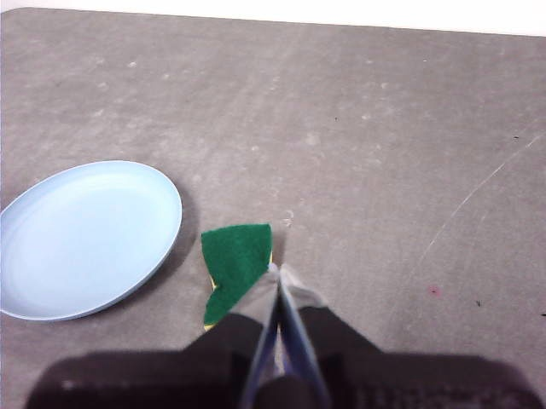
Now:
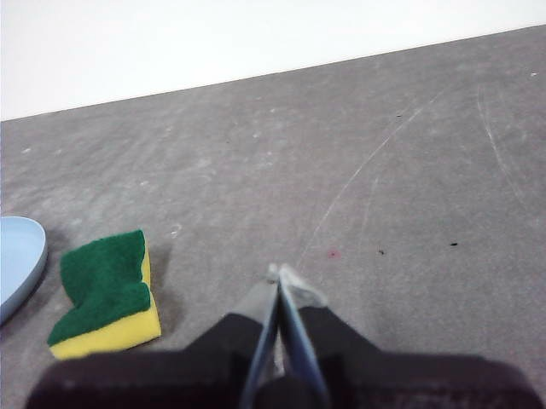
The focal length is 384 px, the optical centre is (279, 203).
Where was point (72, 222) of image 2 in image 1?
[192, 177]
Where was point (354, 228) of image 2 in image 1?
[456, 269]
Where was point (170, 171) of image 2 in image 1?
[279, 141]
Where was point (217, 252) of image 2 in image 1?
[327, 255]
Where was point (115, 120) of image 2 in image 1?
[218, 48]
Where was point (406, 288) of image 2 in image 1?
[495, 347]
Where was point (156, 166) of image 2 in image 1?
[265, 129]
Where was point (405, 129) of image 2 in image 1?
[521, 158]
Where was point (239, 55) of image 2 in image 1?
[356, 0]
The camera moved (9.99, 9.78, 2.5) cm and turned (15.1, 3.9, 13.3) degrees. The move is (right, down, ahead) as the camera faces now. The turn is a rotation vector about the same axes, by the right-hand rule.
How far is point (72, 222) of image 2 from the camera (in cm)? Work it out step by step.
Same point in image 1: (192, 177)
Lens distortion: small
With the camera's turn undone = (192, 177) rotated by (-15.1, -3.9, -13.3) degrees = (170, 304)
Disparity in x = 170 - 72 = 98 px
Pixels from centre = 170 - 279 = -109 px
Depth = (focal length · move right - pixels from centre · move ahead) / disparity = (384 · 9.99 - (-109) · 2.5) / 98 = (3836.16 - (-272.5)) / 98 = 4108.66 / 98 = 41.9 cm
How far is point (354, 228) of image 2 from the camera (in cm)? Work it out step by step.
Same point in image 1: (456, 269)
Lens distortion: small
With the camera's turn undone = (456, 269) rotated by (-15.1, -3.9, -13.3) degrees = (459, 333)
Disparity in x = 459 - 354 = 105 px
Pixels from centre = 459 - 279 = 180 px
Depth = (focal length · move right - pixels from centre · move ahead) / disparity = (384 · 9.99 - 180 · 2.5) / 105 = (3836.16 - 450) / 105 = 3386.16 / 105 = 32.2 cm
